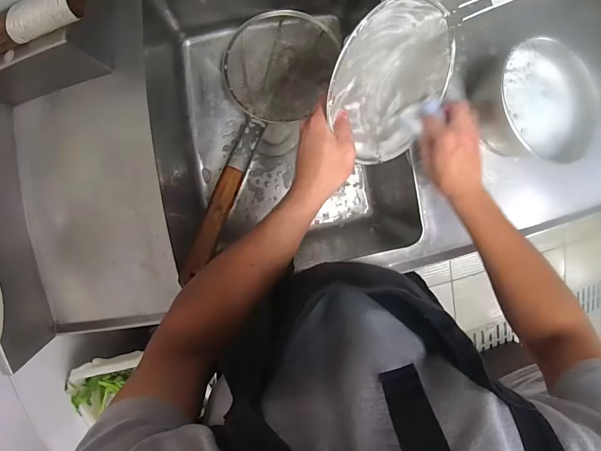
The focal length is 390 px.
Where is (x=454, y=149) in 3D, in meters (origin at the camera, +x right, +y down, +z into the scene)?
(0.189, -0.093, 0.441)

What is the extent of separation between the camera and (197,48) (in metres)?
0.725

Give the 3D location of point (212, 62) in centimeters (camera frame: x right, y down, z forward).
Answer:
(-19.3, -32.9, 73.5)

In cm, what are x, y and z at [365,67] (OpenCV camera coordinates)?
(7.5, -19.0, 43.1)

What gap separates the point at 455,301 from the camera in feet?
4.820

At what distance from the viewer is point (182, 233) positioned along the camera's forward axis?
0.584 metres

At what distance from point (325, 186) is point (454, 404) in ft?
0.843

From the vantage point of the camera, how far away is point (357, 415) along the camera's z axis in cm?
21.2

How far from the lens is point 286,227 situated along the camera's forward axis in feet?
1.318

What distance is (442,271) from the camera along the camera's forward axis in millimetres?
1459

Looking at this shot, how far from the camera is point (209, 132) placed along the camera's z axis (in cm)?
75.1

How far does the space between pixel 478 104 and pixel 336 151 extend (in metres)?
0.255

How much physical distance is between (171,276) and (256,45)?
0.471 meters

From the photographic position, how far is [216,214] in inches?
22.36

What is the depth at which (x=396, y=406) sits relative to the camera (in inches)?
7.84
